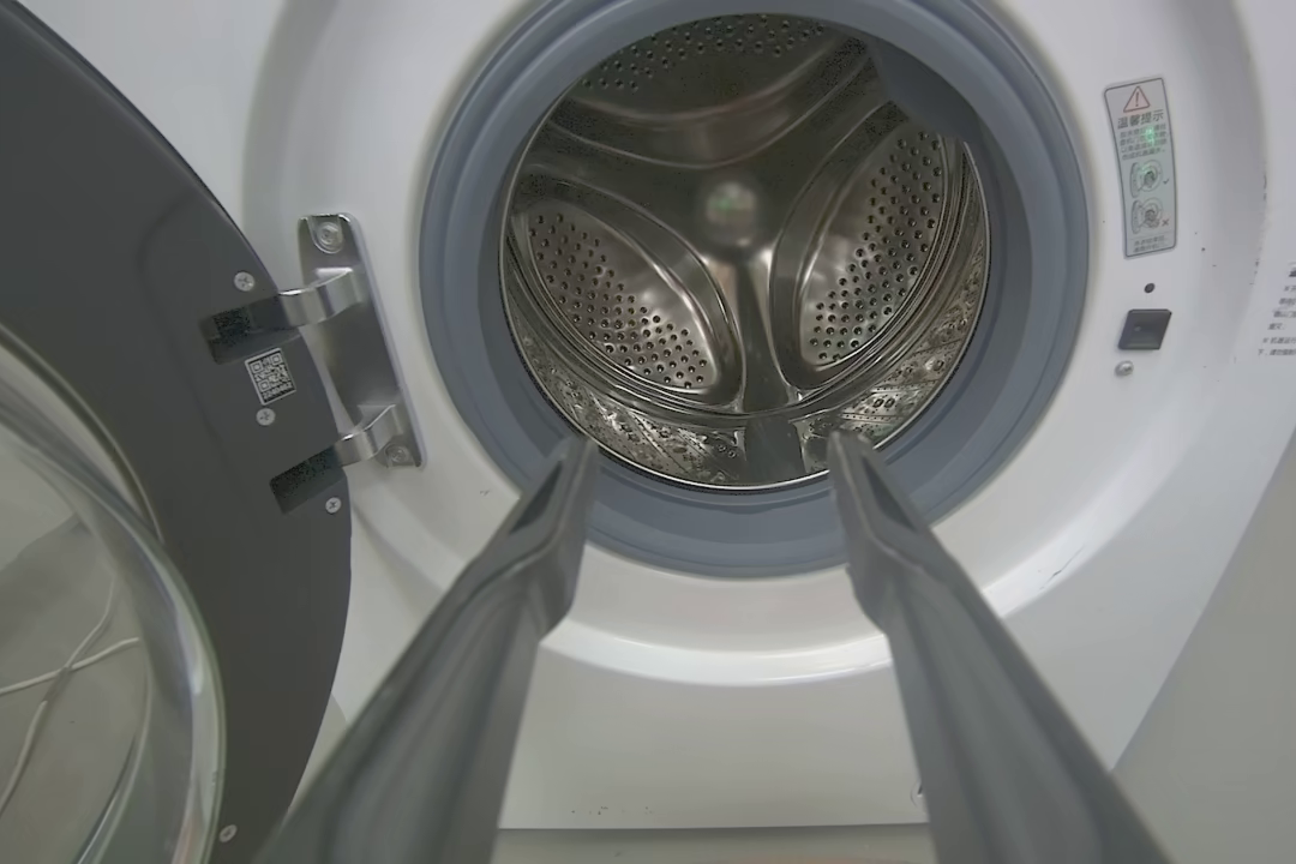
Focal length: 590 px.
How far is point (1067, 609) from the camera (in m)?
0.38
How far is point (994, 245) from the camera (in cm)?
32.8
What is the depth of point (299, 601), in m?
0.28
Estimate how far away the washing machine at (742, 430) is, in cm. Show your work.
Physical size ~ 55.3 cm
Endpoints: (79, 430), (1291, 430)
Apparent size = 1291 - 79 = 1212 px
Distance from the camera = focal length * physical size / apparent size = 590 * 55.3 / 1212 = 26.9 cm
